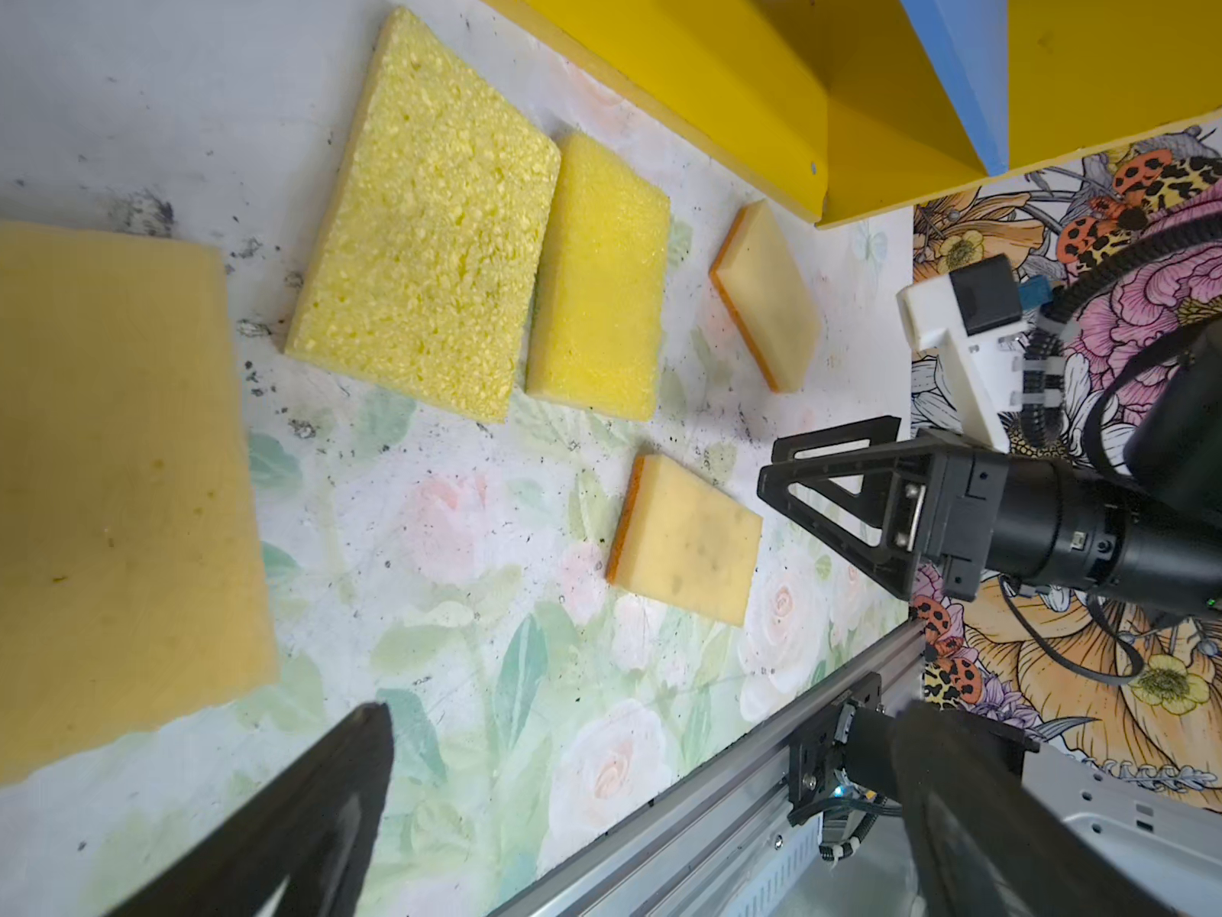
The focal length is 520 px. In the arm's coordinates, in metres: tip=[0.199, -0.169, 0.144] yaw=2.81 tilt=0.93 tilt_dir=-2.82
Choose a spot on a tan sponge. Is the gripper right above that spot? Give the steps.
Tan sponge: pixel (767, 293)
Spot straight below the gripper: (363, 606)
Offset right in the image ≈ 0.252 m
Offset up in the image ≈ 0.159 m
Image right, in the arm's axes = (cos(yaw), sin(yaw)) = (cos(2.81), sin(2.81)) = (-0.946, 0.326)
Image up, in the arm's axes = (-sin(yaw), cos(yaw)) = (-0.326, -0.946)
Move = offset right × image right + offset up × image up = 0.252 × (-0.946, 0.326) + 0.159 × (-0.326, -0.946) = (-0.290, -0.068) m
New position = tip + move = (0.199, -0.169) + (-0.290, -0.068) = (-0.091, -0.237) m
Distance to move = √((-0.290)² + (-0.068)²) = 0.298 m
Lined up (within 0.02 m)? 0.298 ≥ 0.02, so no
